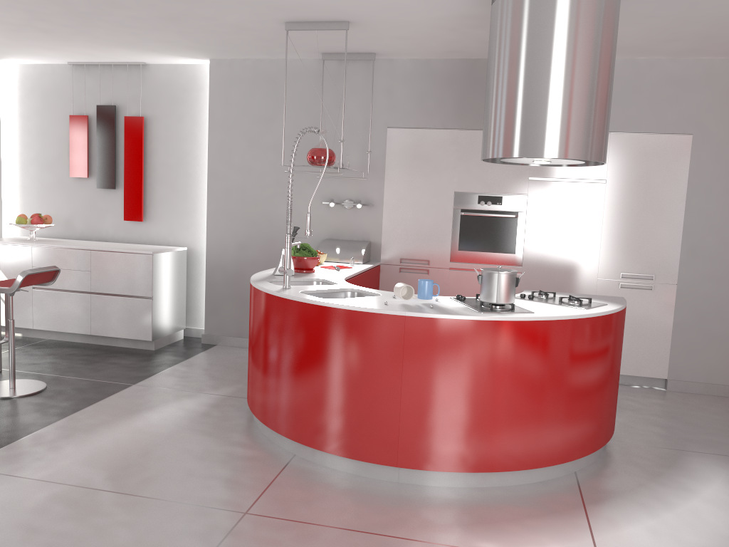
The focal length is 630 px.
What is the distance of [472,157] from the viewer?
5.25m

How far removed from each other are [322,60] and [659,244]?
3.10 metres

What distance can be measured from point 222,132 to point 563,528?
4341 mm

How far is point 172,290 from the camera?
5.83 m

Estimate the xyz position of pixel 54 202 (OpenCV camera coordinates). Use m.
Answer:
(-3.13, -0.72, 6.38)

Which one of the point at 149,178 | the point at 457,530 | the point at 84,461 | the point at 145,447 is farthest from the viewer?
the point at 149,178

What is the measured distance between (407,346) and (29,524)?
70.8 inches

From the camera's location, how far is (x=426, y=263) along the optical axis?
543 centimetres

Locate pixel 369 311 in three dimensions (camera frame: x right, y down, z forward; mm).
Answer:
(26, 187, 3103)

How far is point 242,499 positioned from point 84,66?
4.95 meters

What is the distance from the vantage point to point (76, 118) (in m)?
6.17

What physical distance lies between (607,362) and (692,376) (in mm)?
2085

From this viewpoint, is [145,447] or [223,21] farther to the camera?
[223,21]

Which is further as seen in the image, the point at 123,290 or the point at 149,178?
the point at 149,178

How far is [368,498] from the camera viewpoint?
9.85ft

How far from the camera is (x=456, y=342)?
9.97 feet

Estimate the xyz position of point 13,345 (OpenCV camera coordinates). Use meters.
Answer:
(-2.39, 0.49, 4.31)

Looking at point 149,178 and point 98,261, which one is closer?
point 98,261

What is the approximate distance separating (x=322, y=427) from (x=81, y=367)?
262 centimetres

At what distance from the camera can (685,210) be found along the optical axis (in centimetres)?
494

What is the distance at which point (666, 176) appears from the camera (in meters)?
4.94

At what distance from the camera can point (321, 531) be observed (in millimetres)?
2679

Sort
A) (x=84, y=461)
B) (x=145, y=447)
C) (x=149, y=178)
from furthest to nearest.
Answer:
(x=149, y=178) > (x=145, y=447) > (x=84, y=461)
